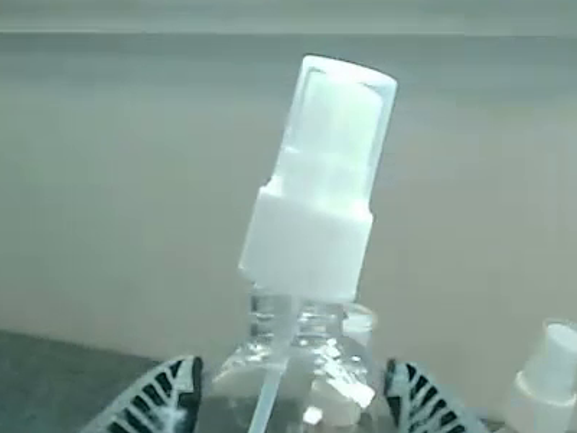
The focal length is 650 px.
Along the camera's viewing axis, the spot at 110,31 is 41.8 cm out.
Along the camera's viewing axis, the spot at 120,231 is 47.7 cm out.
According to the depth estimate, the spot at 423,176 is 38.3 cm from the camera.
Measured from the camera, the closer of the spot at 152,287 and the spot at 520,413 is the spot at 520,413.
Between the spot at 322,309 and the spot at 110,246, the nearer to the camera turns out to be the spot at 322,309.
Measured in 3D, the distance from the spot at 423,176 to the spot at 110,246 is 23.8 cm.
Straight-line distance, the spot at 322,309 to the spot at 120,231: 38.3 cm.
